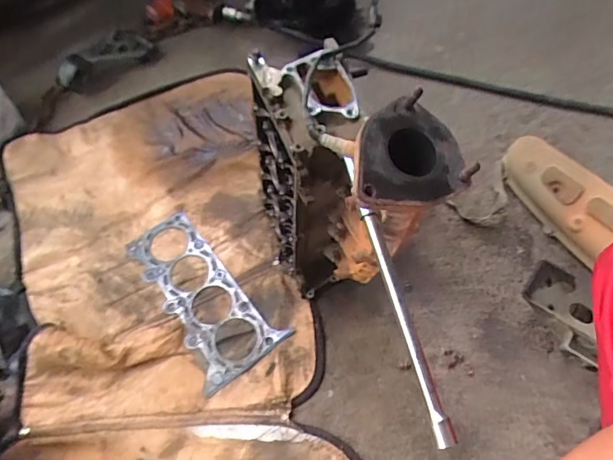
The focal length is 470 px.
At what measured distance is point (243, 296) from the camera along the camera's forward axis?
0.81m

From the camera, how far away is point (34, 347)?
0.73 metres

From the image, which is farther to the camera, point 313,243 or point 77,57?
point 77,57

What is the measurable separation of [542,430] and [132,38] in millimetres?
1195

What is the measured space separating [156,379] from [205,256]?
0.742ft

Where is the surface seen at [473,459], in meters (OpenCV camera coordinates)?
(0.239, 0.327, 0.675)

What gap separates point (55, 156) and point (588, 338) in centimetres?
102.8

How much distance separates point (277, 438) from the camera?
0.70m

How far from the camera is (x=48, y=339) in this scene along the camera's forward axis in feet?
2.41

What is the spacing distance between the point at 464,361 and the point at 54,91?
1.05 metres

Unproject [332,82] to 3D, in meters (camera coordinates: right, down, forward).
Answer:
(0.032, -0.180, 0.577)

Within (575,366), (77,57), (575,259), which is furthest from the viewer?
(77,57)

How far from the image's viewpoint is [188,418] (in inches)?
28.30

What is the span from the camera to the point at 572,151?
917mm

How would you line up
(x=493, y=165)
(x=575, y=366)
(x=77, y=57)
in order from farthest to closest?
1. (x=77, y=57)
2. (x=493, y=165)
3. (x=575, y=366)

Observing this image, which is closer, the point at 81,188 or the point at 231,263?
the point at 231,263

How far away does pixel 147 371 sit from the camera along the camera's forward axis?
0.77 m

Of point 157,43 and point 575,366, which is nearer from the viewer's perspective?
point 575,366

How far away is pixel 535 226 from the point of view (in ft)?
2.72

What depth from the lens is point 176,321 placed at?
802mm

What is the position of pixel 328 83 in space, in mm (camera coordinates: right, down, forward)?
(26, -177, 572)

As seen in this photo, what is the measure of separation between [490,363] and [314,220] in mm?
355

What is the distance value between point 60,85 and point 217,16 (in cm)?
43.9
